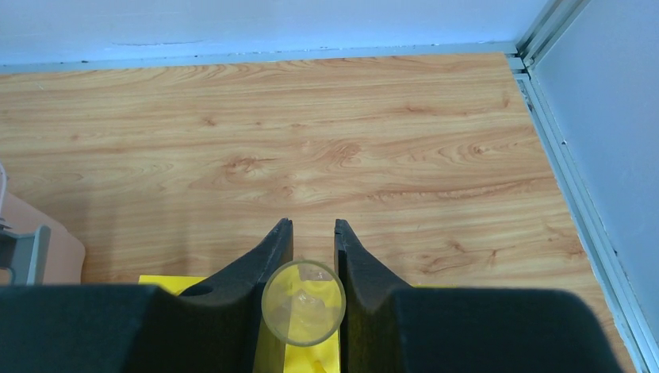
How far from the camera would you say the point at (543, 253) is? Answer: It's 14.1 in away.
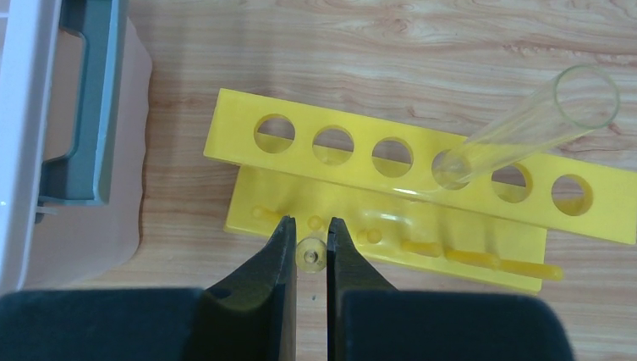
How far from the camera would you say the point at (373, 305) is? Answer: It's 1.3 in away.
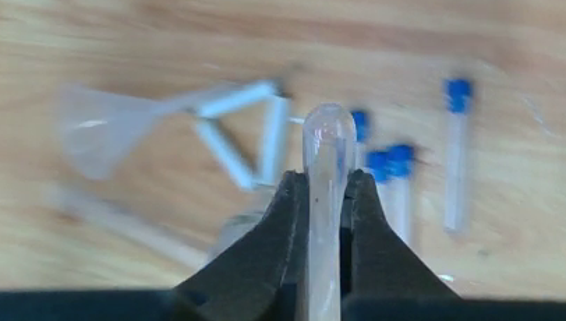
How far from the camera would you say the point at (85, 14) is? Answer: It's 17.0 in away.
